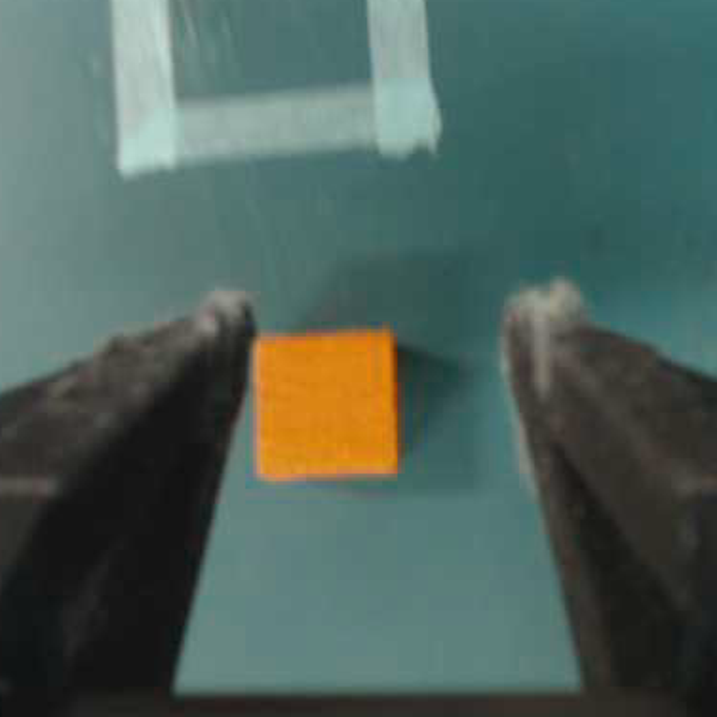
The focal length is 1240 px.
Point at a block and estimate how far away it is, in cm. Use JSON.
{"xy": [324, 385], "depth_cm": 21.5}
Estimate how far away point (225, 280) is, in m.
0.246
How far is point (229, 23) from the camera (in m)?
0.255
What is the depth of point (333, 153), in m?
0.250
